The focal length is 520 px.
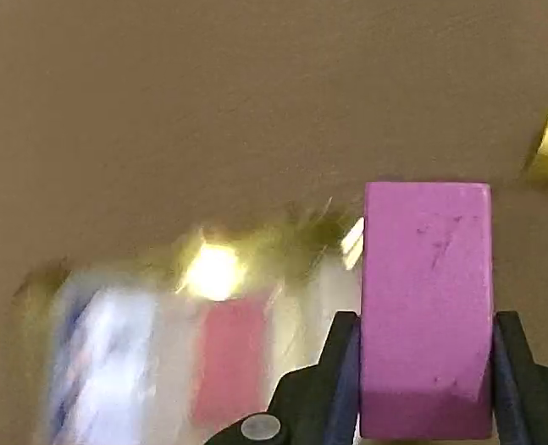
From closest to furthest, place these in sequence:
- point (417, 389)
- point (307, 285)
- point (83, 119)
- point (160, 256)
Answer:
point (417, 389) → point (307, 285) → point (160, 256) → point (83, 119)

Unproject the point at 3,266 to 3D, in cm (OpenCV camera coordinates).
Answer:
(-17.6, 2.9, 30.1)

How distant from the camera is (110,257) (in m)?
0.287

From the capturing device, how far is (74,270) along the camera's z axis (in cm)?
28.7

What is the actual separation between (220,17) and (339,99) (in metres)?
0.115

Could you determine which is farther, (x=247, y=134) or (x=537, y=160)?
(x=247, y=134)

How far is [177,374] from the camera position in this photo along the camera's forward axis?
0.235 meters

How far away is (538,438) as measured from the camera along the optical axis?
7.1 centimetres

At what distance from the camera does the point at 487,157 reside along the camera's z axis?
0.262 metres

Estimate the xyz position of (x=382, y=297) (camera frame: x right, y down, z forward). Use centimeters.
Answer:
(2.3, 1.7, 11.2)

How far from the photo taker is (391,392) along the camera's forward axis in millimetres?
108

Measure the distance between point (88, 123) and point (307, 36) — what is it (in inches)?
6.14

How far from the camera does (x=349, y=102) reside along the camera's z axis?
0.964 feet

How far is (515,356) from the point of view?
0.093 metres

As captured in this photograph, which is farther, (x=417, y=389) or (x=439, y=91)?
(x=439, y=91)

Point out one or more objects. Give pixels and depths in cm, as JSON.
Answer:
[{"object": "table", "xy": [262, 27], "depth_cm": 33.2}]

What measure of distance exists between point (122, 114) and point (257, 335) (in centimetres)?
17.6

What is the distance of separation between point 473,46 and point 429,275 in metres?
0.236
